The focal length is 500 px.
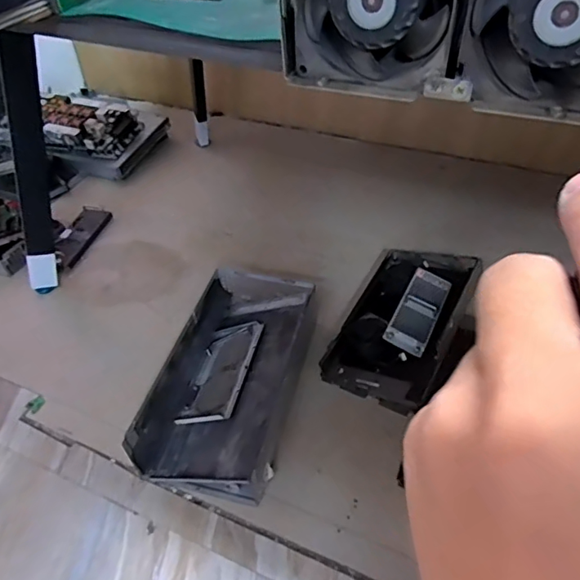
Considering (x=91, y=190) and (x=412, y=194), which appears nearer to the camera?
(x=412, y=194)

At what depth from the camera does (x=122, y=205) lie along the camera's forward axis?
147.9cm

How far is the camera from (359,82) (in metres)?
0.265

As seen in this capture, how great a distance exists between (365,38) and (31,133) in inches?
36.40

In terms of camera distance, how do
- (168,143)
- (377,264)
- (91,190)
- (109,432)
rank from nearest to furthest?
(109,432)
(377,264)
(91,190)
(168,143)

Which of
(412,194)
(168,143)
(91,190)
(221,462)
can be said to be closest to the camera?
(221,462)

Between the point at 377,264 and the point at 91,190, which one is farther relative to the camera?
the point at 91,190

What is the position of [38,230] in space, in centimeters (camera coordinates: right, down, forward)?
(-56.6, -13.3, 112.7)

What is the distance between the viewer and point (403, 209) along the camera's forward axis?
4.327ft

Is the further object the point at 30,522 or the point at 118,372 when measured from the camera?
the point at 118,372

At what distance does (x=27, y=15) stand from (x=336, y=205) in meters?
1.033

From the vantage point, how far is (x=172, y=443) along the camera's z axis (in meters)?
0.910

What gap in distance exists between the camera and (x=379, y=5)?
0.238 meters

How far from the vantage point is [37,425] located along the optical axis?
3.173 feet

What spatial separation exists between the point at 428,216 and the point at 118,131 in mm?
985

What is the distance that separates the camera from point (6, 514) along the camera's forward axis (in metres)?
0.856

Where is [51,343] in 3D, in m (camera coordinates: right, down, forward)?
(-0.528, 0.119, 1.109)

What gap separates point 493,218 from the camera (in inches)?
48.49

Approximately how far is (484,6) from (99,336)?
3.450ft

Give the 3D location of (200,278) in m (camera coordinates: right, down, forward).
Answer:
(-0.213, -0.028, 1.192)

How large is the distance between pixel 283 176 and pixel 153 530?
0.912 m

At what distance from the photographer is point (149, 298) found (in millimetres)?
1189

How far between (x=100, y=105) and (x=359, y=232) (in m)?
0.952
